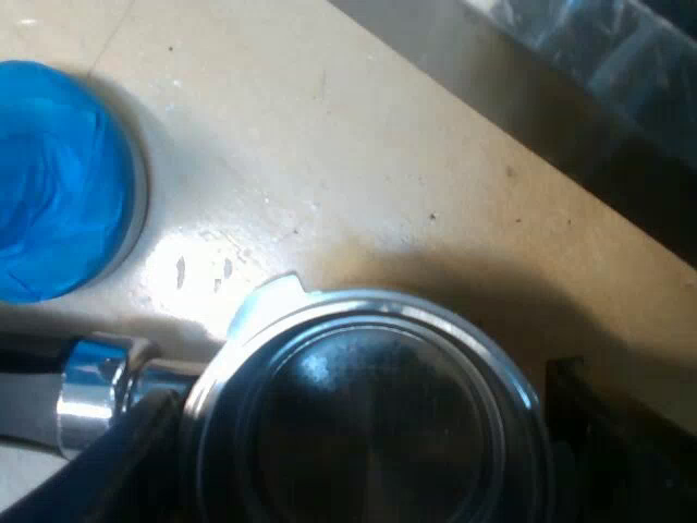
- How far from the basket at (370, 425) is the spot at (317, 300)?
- 0.038 meters.
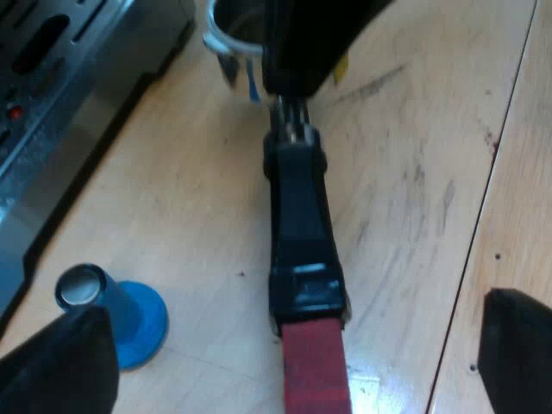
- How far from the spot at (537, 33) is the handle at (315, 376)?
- 0.358 meters.
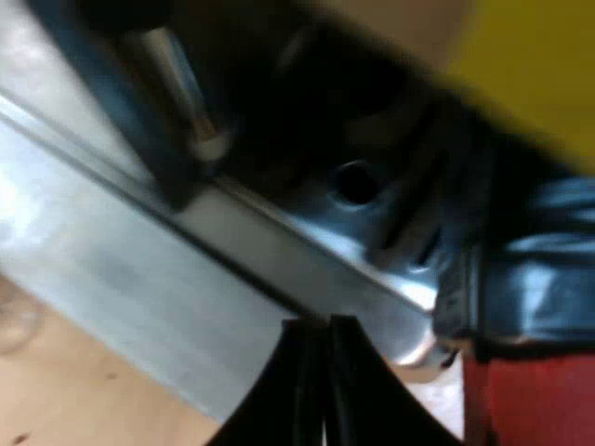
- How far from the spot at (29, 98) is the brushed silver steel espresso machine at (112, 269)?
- 0.084 meters.
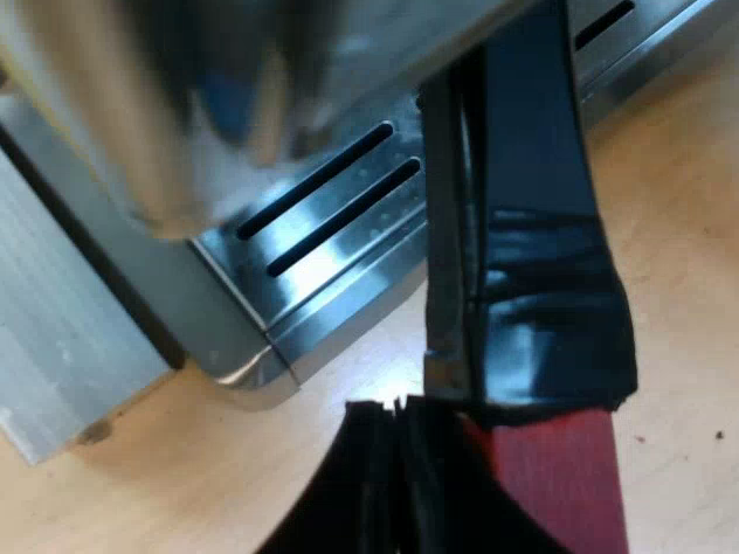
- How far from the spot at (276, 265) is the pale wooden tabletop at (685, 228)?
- 0.201 meters.
